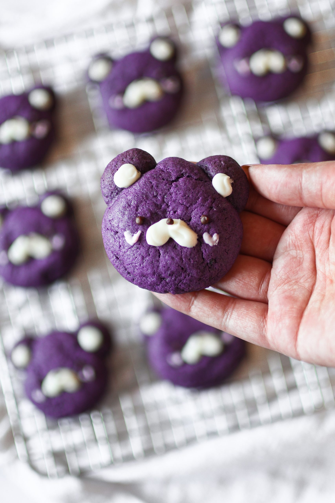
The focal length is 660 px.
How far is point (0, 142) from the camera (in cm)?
37.2
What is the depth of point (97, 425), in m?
0.36
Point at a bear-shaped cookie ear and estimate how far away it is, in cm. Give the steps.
Position in the image: (227, 179)
Edges: (210, 156), (246, 204)
Size in the image = √((246 − 210)² + (204 − 156)²) = 60 px
Real size ≈ 2.6 cm
Distance = focal length × real size ÷ size in the image = 660 × 2.6 ÷ 60 = 28.6 cm
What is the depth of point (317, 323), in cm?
28.5
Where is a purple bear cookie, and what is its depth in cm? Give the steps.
Position in the image: (172, 220)
Edges: (105, 215), (241, 225)
Size in the image = √((241 − 105)² + (225 − 215)²) = 136 px
Real size ≈ 5.9 cm
Distance = focal length × real size ÷ size in the image = 660 × 5.9 ÷ 136 = 28.6 cm
